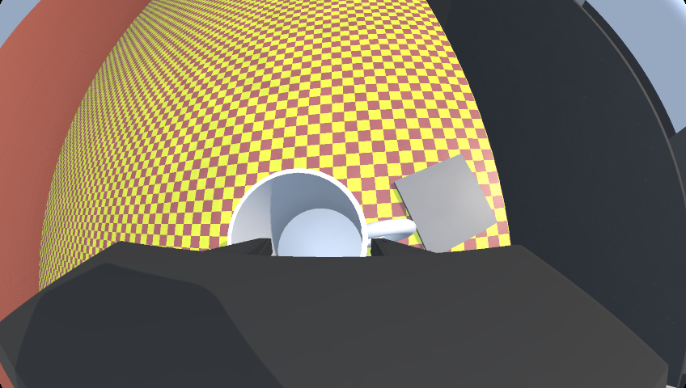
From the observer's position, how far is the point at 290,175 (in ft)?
0.50

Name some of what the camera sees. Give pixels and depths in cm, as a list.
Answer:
- mug (309,217): 23.1 cm
- tile (446,204): 22.3 cm

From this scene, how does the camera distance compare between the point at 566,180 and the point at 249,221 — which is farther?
the point at 566,180

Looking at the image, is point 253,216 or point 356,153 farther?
point 356,153

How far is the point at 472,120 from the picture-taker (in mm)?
254

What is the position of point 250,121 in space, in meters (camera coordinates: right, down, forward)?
(-0.115, -0.090, 0.279)

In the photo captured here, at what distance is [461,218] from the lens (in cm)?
21.7

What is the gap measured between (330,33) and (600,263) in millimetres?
664

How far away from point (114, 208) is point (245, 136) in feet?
0.85

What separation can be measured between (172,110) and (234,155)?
173mm

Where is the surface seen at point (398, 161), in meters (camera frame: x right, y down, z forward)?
(0.057, -0.034, 0.246)

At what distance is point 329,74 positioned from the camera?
0.29 metres

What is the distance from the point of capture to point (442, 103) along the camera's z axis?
264mm

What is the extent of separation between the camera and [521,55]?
0.48 m

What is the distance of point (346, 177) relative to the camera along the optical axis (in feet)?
0.80

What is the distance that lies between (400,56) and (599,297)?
1.956 ft

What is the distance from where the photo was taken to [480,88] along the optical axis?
766 millimetres

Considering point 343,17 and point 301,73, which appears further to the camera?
point 343,17
